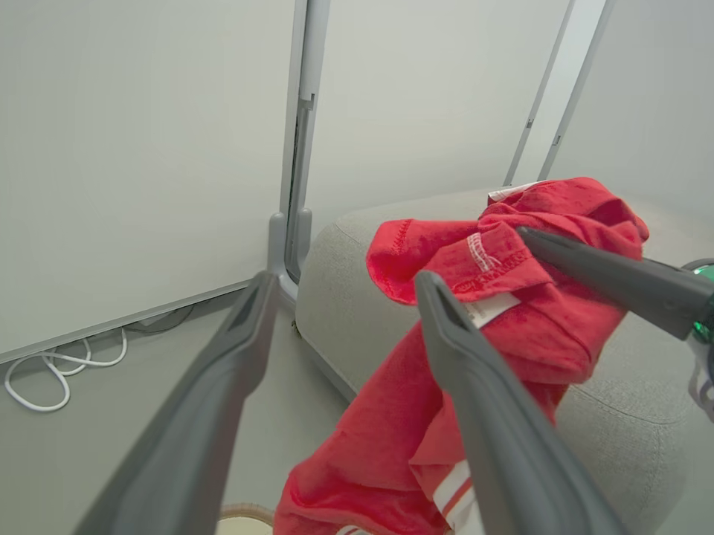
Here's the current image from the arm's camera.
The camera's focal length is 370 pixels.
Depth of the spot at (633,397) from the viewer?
333 mm

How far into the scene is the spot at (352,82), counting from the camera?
791 mm

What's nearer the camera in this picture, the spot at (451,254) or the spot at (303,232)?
the spot at (451,254)

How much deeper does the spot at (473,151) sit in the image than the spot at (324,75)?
526 mm

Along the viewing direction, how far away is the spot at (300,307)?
665 mm

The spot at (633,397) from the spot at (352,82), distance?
756 mm

